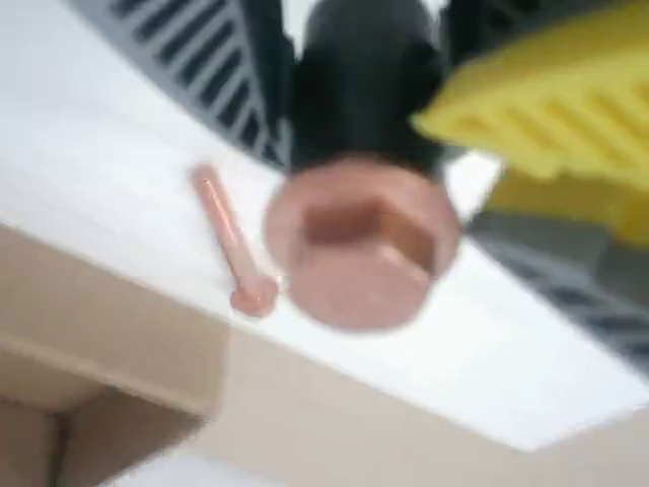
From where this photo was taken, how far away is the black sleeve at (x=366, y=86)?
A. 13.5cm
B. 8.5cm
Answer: B. 8.5cm
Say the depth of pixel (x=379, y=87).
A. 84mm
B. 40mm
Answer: A. 84mm
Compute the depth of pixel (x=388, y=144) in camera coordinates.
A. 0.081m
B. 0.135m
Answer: A. 0.081m
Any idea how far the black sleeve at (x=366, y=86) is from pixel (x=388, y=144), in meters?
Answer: 0.012m
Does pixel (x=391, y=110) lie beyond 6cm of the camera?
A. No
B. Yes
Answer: B. Yes
